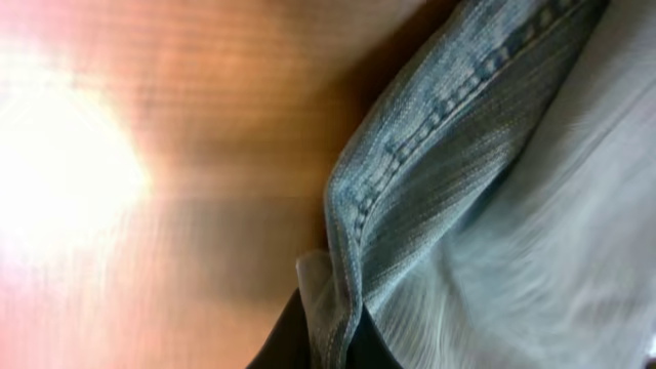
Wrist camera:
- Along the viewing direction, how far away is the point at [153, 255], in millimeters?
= 93
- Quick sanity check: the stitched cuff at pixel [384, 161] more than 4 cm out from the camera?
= Yes.
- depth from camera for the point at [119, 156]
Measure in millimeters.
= 73
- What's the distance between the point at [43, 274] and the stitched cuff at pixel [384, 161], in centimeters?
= 9.5
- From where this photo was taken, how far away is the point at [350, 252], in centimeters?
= 9.7
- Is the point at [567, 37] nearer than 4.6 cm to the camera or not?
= No.
